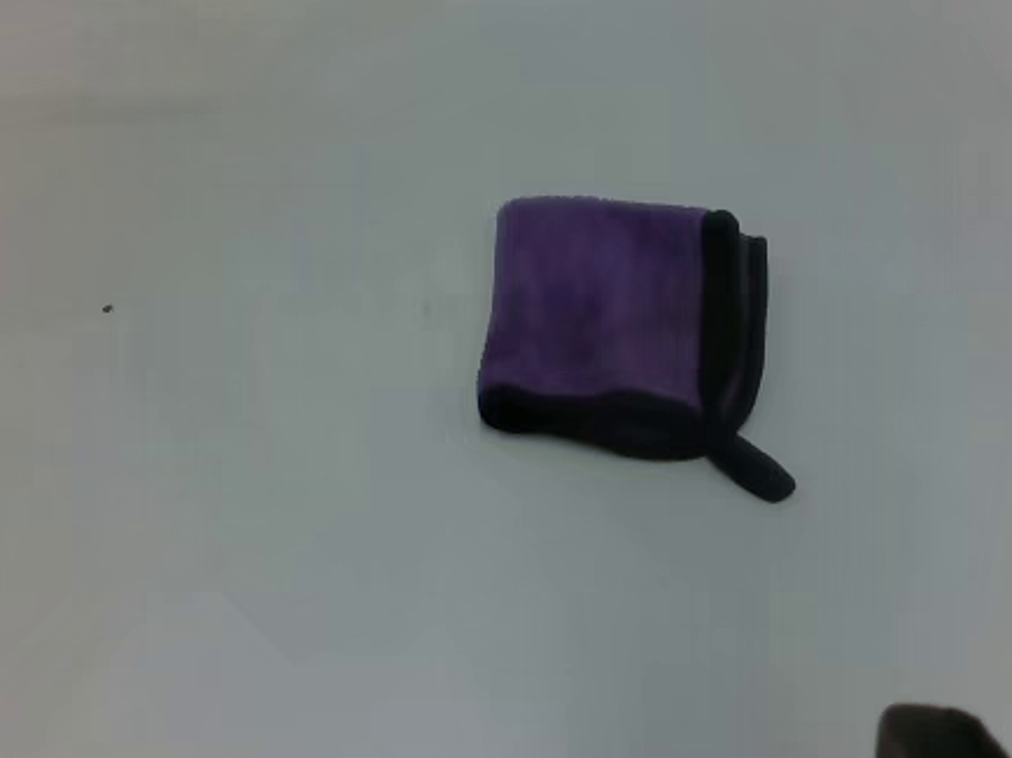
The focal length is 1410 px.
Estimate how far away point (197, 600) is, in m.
0.520
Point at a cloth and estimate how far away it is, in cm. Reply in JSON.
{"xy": [616, 327], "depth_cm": 56.6}
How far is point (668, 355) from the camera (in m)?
0.560
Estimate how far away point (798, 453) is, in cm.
55.7
